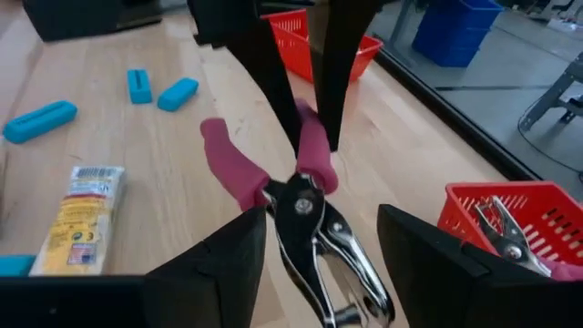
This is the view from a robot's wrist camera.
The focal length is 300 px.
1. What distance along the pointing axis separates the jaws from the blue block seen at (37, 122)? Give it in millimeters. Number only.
162
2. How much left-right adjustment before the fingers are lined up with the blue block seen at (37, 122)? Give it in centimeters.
23.9 to the left
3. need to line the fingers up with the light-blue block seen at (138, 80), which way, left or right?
left
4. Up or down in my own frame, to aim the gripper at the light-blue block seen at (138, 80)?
up
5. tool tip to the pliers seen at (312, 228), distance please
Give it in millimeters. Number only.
8
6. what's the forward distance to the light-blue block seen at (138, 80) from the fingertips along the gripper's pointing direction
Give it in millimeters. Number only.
254
